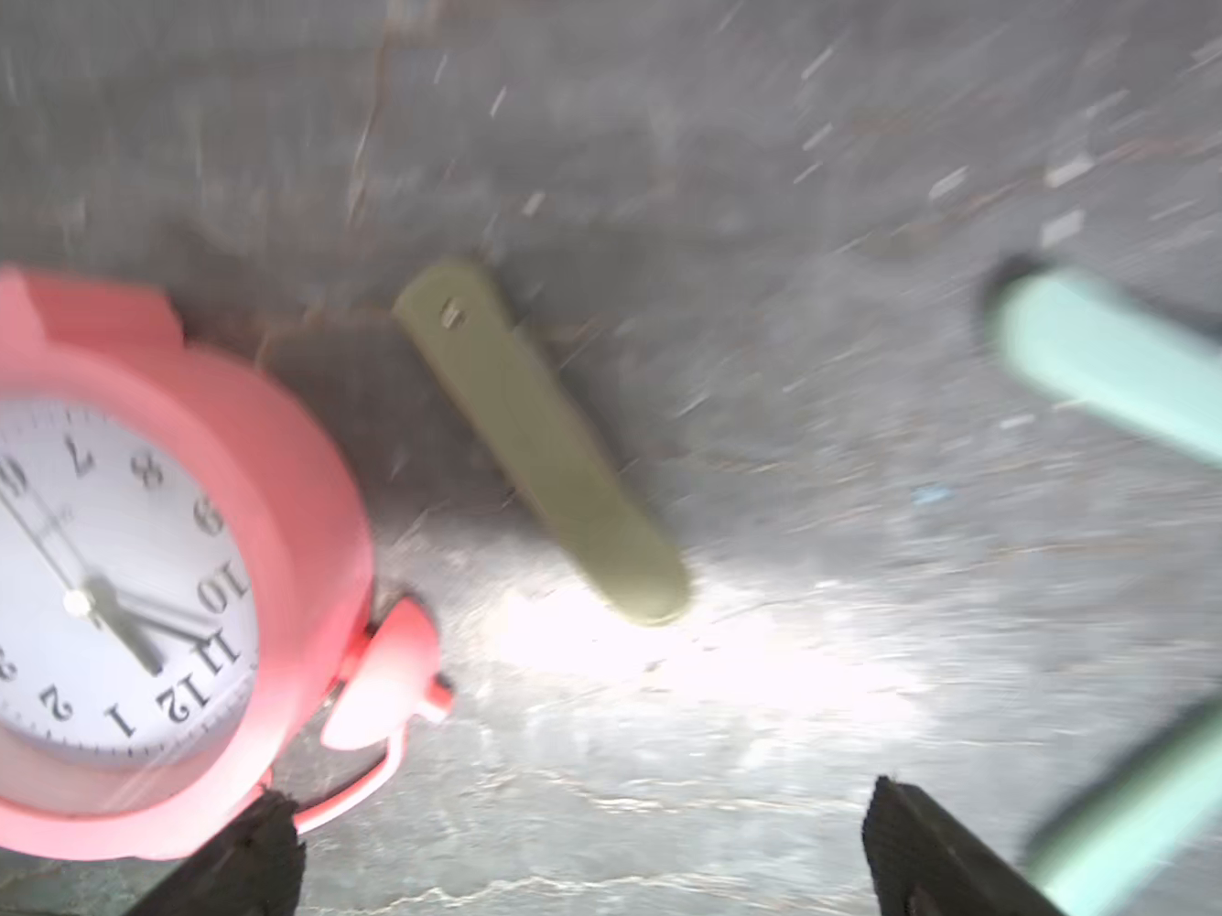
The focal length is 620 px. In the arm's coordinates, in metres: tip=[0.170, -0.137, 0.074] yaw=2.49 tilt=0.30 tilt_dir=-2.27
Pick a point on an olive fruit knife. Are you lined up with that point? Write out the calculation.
Olive fruit knife: pixel (541, 455)
Spot straight below the gripper: (584, 634)
Error right in the image ≈ -0.011 m
Error up in the image ≈ 0.047 m
Image right, in the arm's axes = (cos(yaw), sin(yaw)) = (cos(2.49), sin(2.49)) = (-0.795, 0.606)
Image up, in the arm's axes = (-sin(yaw), cos(yaw)) = (-0.606, -0.795)
Move = error right × image right + error up × image up = -0.011 × (-0.795, 0.606) + 0.047 × (-0.606, -0.795) = (-0.020, -0.044) m
New position = tip + move = (0.170, -0.137) + (-0.020, -0.044) = (0.150, -0.181) m
Length of the move = √((-0.020)² + (-0.044)²) = 0.048 m
Lined up (within 0.02 m)? 0.048 ≥ 0.02, so no
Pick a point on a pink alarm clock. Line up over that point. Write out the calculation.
Pink alarm clock: pixel (72, 569)
Spot straight below the gripper: (584, 634)
Error right in the image ≈ -0.114 m
Error up in the image ≈ 0.026 m
Image right, in the arm's axes = (cos(yaw), sin(yaw)) = (cos(2.49), sin(2.49)) = (-0.795, 0.606)
Image up, in the arm's axes = (-sin(yaw), cos(yaw)) = (-0.606, -0.795)
Move = error right × image right + error up × image up = -0.114 × (-0.795, 0.606) + 0.026 × (-0.606, -0.795) = (0.075, -0.090) m
New position = tip + move = (0.170, -0.137) + (0.075, -0.090) = (0.245, -0.227) m
Length of the move = √(0.075² + (-0.090)²) = 0.117 m
Lined up before moving (within 0.02 m)? 0.117 ≥ 0.02, so no
